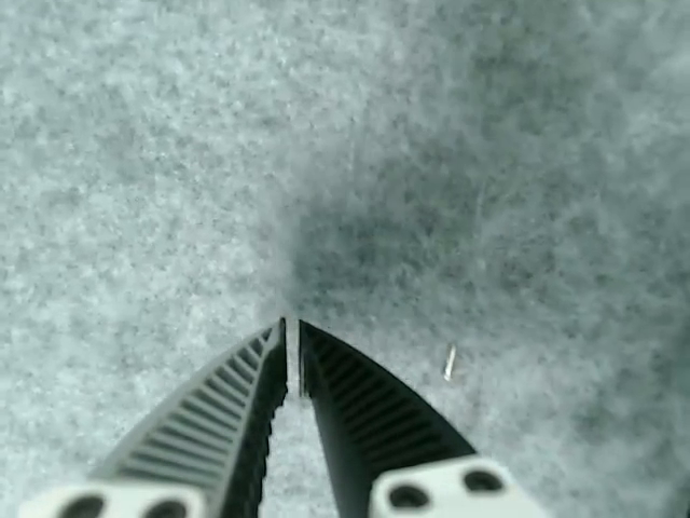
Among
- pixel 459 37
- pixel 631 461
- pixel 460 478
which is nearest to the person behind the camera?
pixel 460 478

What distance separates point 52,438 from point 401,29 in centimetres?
13.4

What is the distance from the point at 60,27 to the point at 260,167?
5.1cm

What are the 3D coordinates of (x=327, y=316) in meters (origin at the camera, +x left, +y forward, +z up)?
(0.002, 0.118, -0.015)

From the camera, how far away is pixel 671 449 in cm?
12.7

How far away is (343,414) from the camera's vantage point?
0.294 ft

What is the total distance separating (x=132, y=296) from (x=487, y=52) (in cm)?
9.8

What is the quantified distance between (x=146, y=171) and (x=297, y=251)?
0.039m

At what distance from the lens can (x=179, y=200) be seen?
11.4cm

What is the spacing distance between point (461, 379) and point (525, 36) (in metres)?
0.078

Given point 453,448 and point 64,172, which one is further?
point 64,172

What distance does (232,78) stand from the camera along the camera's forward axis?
0.351 ft

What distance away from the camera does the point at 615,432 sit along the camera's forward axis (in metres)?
0.124

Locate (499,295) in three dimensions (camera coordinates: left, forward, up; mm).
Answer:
(-39, 115, -9)

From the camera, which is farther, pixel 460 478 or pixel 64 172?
pixel 64 172

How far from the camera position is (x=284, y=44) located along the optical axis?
105 millimetres

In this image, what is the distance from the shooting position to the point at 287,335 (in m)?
0.120

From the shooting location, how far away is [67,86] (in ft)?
0.358

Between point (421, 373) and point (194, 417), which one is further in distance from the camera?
point (421, 373)

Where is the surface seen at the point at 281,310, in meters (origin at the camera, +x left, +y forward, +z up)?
(0.013, 0.118, -0.013)

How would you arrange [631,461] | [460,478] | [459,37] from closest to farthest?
[460,478]
[459,37]
[631,461]

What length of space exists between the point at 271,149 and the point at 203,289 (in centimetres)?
3.8

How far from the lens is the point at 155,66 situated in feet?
0.351
